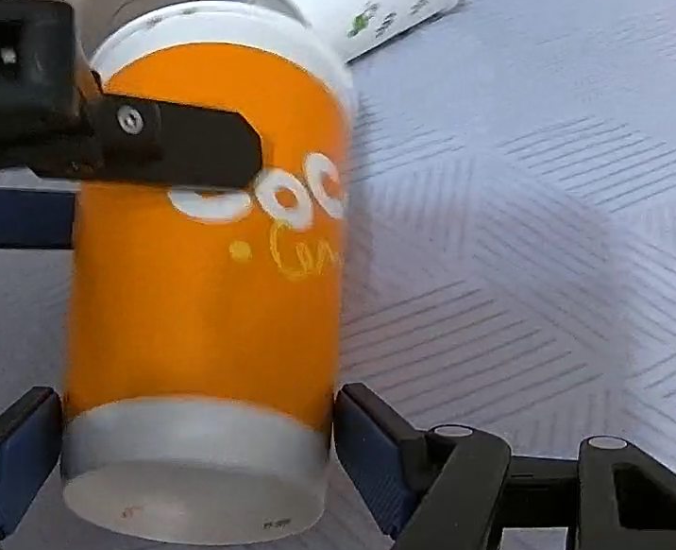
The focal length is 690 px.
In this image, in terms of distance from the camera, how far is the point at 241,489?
0.408ft

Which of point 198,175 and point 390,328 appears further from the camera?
point 390,328

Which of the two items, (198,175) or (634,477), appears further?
(198,175)

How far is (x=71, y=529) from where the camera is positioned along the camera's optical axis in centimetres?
17.8

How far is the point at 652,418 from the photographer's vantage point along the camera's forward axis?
7.18 inches

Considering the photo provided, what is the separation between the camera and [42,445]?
0.115m

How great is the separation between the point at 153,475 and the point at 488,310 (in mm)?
125

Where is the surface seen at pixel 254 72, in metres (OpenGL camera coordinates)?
(-0.021, 0.052, -0.177)

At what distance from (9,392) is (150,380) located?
117 millimetres

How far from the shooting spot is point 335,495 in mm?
180

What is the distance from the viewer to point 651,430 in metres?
0.180

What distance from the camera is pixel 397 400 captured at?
0.648ft

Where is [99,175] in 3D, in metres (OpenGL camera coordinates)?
(-0.046, 0.019, -0.130)

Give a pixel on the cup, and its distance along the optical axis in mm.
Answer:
(202,285), 131 mm

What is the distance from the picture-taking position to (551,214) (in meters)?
0.236

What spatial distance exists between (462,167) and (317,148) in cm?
9.4

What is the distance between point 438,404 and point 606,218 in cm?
9.3

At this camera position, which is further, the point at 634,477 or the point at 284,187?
the point at 284,187
